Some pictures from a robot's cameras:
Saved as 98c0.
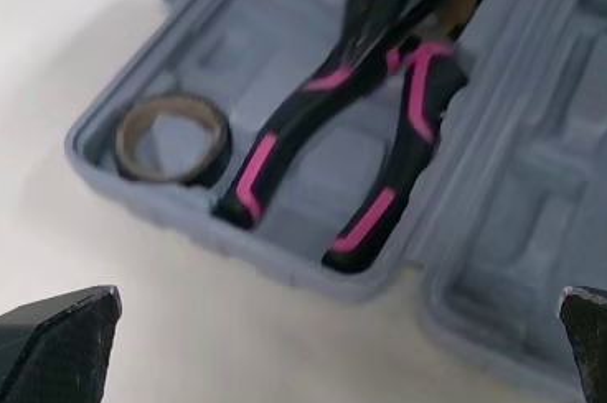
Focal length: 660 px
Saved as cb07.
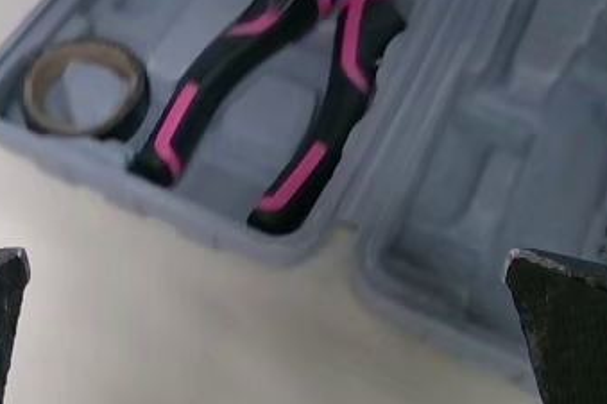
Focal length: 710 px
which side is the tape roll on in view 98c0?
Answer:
Left
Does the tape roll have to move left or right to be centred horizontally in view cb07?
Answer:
Right
